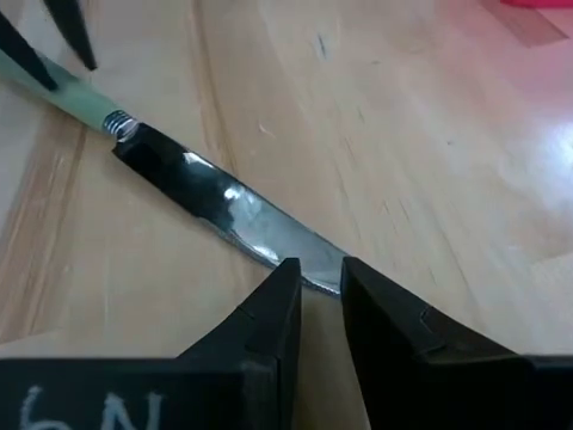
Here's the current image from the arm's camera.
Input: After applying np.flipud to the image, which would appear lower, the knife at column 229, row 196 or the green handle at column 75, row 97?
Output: the green handle
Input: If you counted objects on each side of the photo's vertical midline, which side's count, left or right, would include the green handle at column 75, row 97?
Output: left
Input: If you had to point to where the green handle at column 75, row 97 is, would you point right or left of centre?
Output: left
